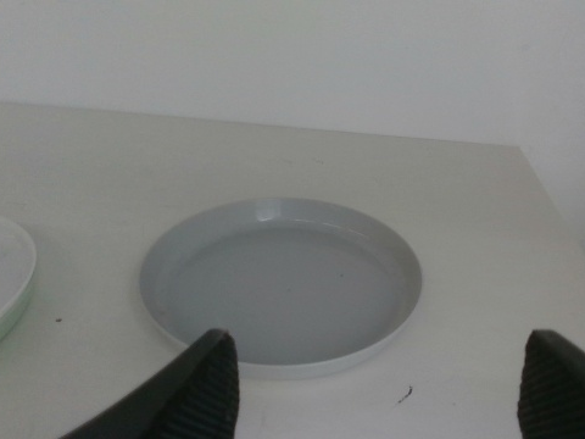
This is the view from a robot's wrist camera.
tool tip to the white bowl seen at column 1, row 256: 37.1cm
